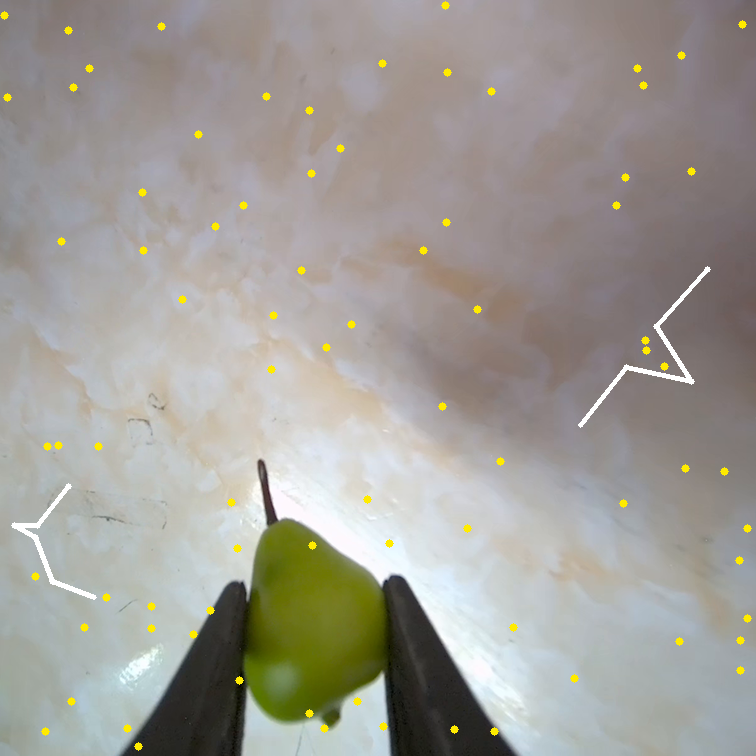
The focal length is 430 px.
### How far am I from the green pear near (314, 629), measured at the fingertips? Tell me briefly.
The Euclidean distance from the gripper fingertips to the green pear near (314, 629) is 1.6cm.

